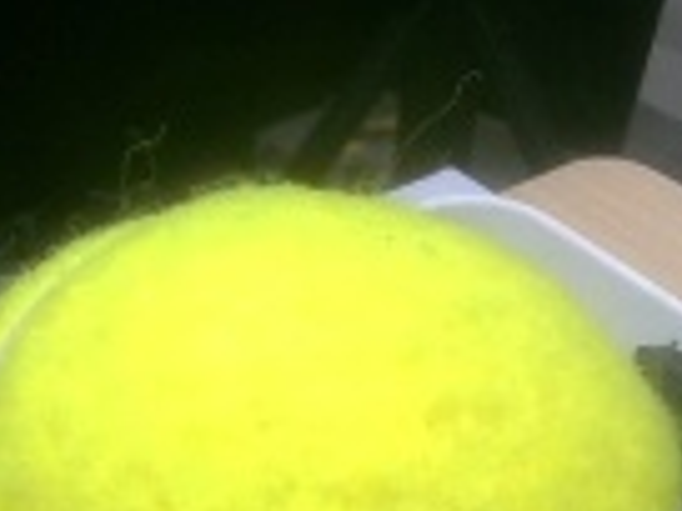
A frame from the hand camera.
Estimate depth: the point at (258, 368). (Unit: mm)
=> roughly 67 mm
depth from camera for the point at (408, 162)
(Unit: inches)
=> roughly 65.3 in
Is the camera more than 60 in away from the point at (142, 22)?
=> no
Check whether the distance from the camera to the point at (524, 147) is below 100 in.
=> yes
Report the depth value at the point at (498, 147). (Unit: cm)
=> roughly 164.3 cm
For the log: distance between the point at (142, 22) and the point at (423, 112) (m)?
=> roughly 0.460 m
